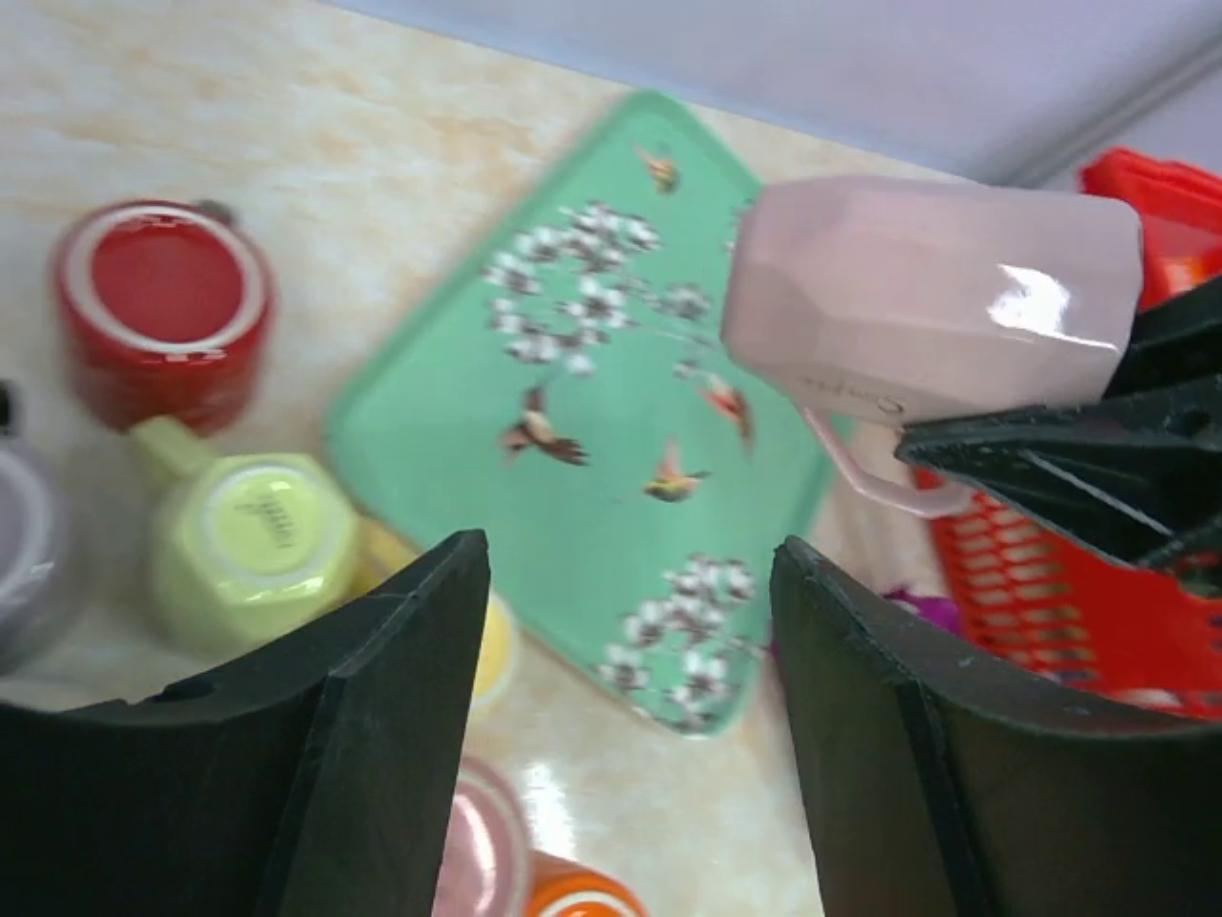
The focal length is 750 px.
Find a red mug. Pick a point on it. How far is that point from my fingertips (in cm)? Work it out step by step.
Where the fingertips would meet: pixel (625, 556), depth ~ 14.9 cm
Red mug: pixel (163, 291), depth ~ 31.0 cm
Ahead = object depth - fingertip depth = 31.0 - 14.9 = 16.1 cm
Right of the fingertips ~ -19.3 cm
Down from the fingertips ~ -9.0 cm
Distance = sqrt(ahead**2 + right**2 + down**2) = sqrt(16.1**2 + (-19.3)**2 + (-9.0)**2) = 26.7 cm
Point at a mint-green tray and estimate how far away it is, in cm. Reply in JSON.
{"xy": [587, 304], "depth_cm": 52.7}
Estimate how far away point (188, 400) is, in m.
0.333
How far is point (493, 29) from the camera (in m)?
0.561
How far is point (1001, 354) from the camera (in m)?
0.211
